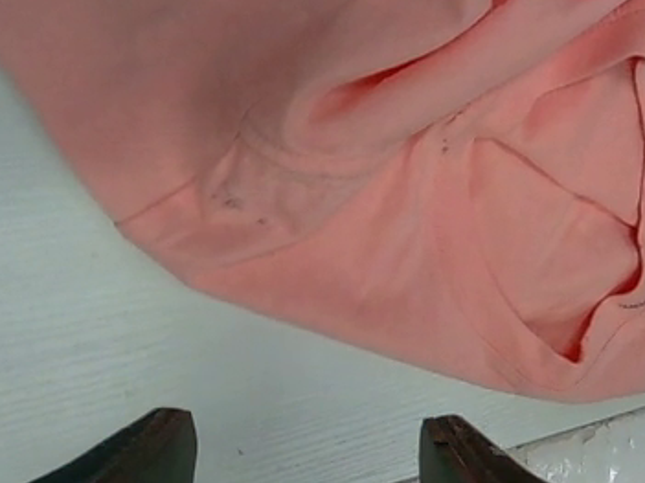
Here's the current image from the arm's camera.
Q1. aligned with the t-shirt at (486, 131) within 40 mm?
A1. no

